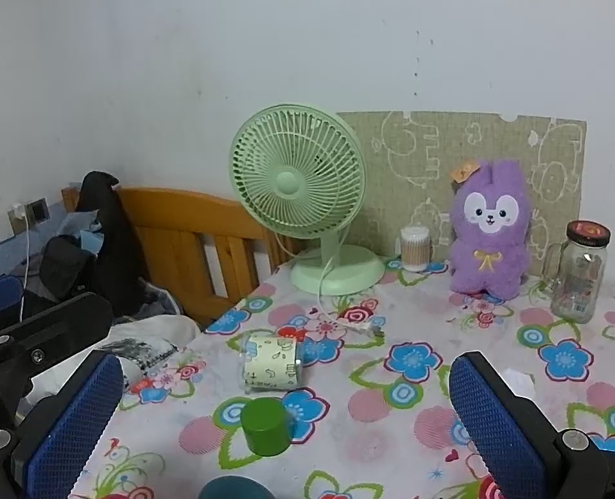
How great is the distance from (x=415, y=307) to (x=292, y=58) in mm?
514

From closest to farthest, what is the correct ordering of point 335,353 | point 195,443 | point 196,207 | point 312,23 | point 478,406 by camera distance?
point 478,406
point 195,443
point 335,353
point 312,23
point 196,207

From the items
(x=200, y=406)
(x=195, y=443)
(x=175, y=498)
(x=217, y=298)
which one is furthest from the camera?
(x=217, y=298)

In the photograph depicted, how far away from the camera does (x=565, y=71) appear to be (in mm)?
490

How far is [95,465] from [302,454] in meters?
0.243

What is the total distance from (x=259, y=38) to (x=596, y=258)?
0.724 m

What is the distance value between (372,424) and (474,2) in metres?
0.641

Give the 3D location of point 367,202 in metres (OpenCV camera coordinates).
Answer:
(0.118, -0.091, 0.770)

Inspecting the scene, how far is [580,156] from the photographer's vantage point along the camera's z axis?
53.5 cm

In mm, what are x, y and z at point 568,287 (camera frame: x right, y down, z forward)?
(389, 57, 494)

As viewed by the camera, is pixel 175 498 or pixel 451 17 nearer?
pixel 175 498

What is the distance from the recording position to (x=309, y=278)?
2.325ft

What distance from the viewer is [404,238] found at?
27.95 inches

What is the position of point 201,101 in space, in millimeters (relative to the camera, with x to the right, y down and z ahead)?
(-244, -346, 850)

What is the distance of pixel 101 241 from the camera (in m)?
0.967

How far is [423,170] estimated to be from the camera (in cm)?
68.8

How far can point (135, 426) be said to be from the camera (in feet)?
1.402

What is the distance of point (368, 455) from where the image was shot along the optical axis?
0.372 metres

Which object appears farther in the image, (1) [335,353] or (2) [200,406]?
(1) [335,353]

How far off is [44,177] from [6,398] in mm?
1473

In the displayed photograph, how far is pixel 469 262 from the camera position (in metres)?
0.603

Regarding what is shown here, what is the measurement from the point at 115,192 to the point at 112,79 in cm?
33.9

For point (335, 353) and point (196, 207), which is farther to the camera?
point (196, 207)
